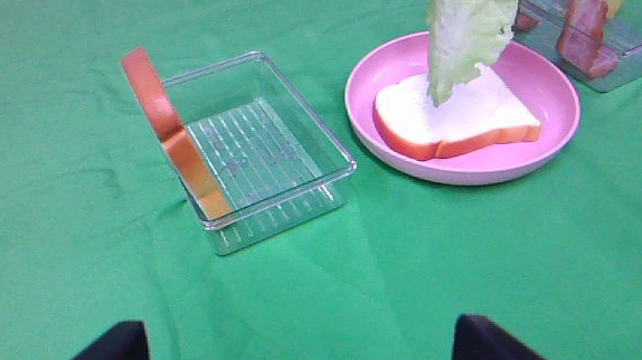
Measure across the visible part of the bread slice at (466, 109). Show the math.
True span ≈ 13.1 cm
Opposite edges: (376, 127), (518, 99)
Span in the image = √((518 − 376)² + (127 − 99)²) = 145 px
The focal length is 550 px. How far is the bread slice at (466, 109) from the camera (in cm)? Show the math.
Distance = focal length × true span ÷ span in the image = 550 × 13.1 ÷ 145 = 49.7 cm
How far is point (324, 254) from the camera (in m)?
0.441
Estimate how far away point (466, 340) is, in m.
0.110
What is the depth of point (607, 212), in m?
0.454
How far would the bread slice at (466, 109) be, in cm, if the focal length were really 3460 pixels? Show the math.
Distance = focal length × true span ÷ span in the image = 3460 × 13.1 ÷ 145 = 312.6 cm
